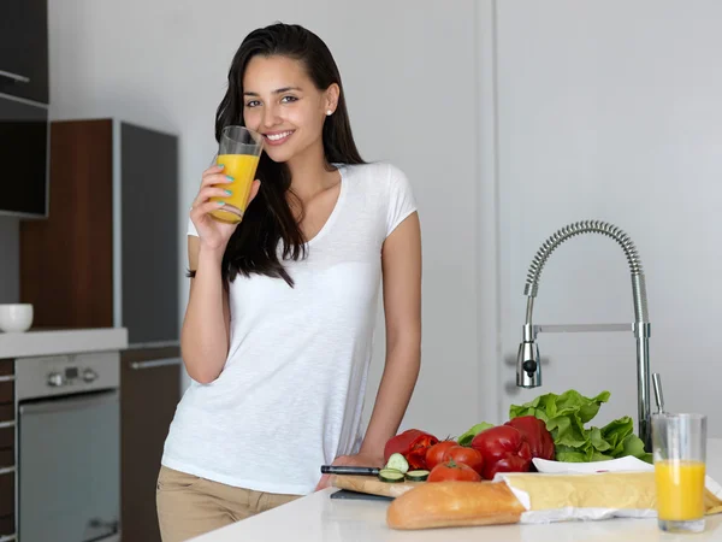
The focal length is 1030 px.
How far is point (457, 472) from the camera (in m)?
1.329
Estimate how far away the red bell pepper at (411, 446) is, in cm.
149.7
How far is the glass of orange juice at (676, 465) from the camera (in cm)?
115.3
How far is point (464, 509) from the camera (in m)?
1.190
